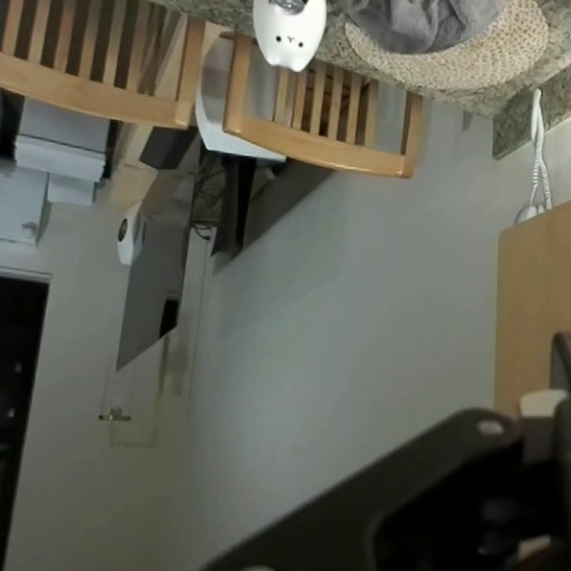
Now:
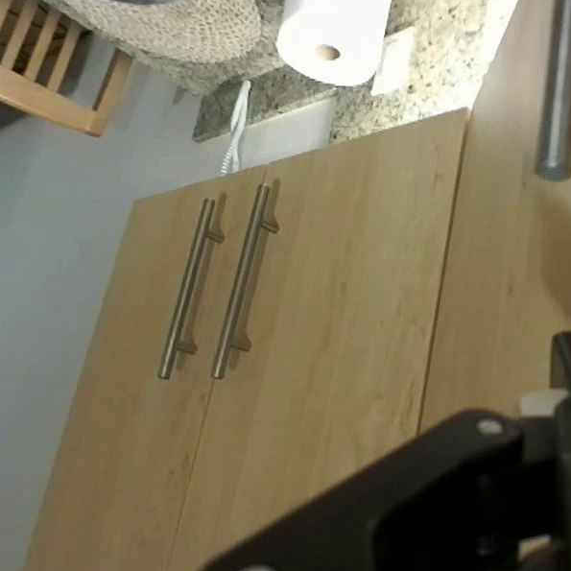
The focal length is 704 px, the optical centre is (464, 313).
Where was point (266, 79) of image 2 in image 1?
[554, 82]
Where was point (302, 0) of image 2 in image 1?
out of view
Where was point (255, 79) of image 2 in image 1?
[543, 85]
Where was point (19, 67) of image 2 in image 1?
[337, 135]
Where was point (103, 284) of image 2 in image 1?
[439, 307]
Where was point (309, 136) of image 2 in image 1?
out of view
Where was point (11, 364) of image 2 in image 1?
[376, 388]
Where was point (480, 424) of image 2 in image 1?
on the gripper
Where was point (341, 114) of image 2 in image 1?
out of view
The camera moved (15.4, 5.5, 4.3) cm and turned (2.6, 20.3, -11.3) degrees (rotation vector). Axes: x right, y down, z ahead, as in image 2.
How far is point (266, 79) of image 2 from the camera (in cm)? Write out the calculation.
In image 1: (554, 82)
Lens distortion: small
With the camera's turn undone = (554, 82) rotated by (-2.6, -20.3, 11.3) degrees = (344, 113)
Shift in x = 344 - 266 = 78 px
Pixels from centre = 344 - 464 = -120 px
Depth = (focal length * move right - pixels from centre * move ahead) / shift = (704 * 15.4 - (-120) * 4.3) / 78 = (10841.6 - (-516)) / 78 = 11357.6 / 78 = 145.6 cm
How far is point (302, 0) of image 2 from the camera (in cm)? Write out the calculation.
In image 1: out of view, so can't triangulate
Depth by eye: about 98.8 cm
